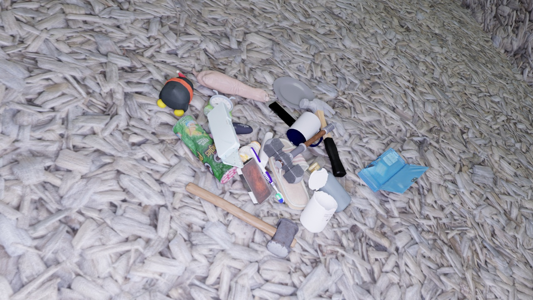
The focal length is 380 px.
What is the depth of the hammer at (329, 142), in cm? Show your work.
Edges: (307, 98), (345, 175)
Physical size parallel to the image plane ≈ 30.4 cm
Size in pixels = √((345 − 307)² + (175 − 98)²) = 86 px
Distance = focal length × physical size ÷ size in pixels = 380 × 30.4 ÷ 86 = 134.3 cm
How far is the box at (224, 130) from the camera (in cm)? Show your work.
Edges: (219, 102), (239, 167)
Physical size parallel to the image plane ≈ 19.2 cm
Size in pixels = √((239 − 219)² + (167 − 102)²) = 68 px
Distance = focal length × physical size ÷ size in pixels = 380 × 19.2 ÷ 68 = 107.3 cm
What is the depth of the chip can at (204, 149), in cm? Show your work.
Edges: (179, 120), (231, 178)
Physical size parallel to the image plane ≈ 22.5 cm
Size in pixels = √((231 − 179)² + (178 − 120)²) = 78 px
Distance = focal length × physical size ÷ size in pixels = 380 × 22.5 ÷ 78 = 109.6 cm
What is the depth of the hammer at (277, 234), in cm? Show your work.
Edges: (185, 188), (295, 243)
Physical size parallel to the image plane ≈ 33.1 cm
Size in pixels = √((295 − 185)² + (243 − 188)²) = 123 px
Distance = focal length × physical size ÷ size in pixels = 380 × 33.1 ÷ 123 = 102.3 cm
